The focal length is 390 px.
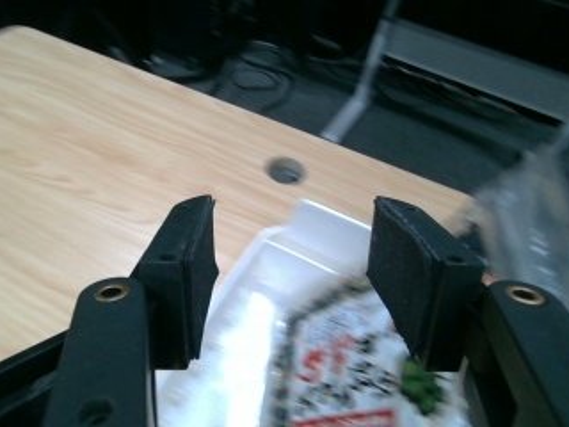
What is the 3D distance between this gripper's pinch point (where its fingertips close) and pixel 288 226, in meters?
0.238

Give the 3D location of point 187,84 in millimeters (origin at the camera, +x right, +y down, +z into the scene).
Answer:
(-414, -549, 1618)

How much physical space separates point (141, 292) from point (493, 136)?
1875 mm

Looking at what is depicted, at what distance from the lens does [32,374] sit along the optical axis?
62mm

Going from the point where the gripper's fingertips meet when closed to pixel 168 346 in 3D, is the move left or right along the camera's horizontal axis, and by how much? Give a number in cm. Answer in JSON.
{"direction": "left", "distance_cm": 2.5}

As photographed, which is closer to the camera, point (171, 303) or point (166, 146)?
point (171, 303)

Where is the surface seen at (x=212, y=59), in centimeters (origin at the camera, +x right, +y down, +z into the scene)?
(-32.7, -69.5, 172.3)

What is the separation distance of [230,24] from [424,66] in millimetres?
901

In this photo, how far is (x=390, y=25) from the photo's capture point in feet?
4.796

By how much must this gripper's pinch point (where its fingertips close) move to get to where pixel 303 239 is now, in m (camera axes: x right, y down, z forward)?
(0.015, 0.017, 0.241)

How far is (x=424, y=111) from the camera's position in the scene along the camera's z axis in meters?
1.731

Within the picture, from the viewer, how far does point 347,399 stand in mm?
231

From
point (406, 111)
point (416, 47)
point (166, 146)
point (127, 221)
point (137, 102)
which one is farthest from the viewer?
point (406, 111)

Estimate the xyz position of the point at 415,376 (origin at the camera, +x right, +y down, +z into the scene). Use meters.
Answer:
(0.068, 0.085, 0.206)

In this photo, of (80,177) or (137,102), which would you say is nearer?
(80,177)

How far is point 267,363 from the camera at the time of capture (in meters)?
0.324

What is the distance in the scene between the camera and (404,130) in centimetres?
162.0

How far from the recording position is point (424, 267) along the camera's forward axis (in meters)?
0.079

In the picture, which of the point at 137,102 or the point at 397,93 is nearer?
the point at 137,102

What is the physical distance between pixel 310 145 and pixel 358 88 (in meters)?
1.395

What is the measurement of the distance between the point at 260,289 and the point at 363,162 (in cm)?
24.0

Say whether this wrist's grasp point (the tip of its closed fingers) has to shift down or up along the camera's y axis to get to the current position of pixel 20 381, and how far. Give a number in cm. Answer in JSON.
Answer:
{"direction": "down", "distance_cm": 2.1}

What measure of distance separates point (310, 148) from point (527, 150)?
1486 millimetres

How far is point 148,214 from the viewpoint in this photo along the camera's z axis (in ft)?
1.340

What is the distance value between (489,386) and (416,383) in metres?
0.149

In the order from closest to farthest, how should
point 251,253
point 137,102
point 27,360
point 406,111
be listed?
point 27,360 → point 251,253 → point 137,102 → point 406,111

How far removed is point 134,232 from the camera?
39.0 centimetres
